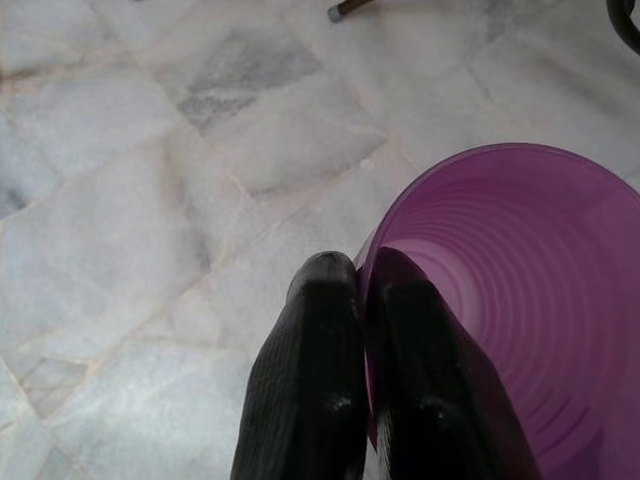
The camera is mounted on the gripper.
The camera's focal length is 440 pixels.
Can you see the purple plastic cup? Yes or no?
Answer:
Yes.
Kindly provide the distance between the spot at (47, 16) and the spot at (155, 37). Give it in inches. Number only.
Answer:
9.0
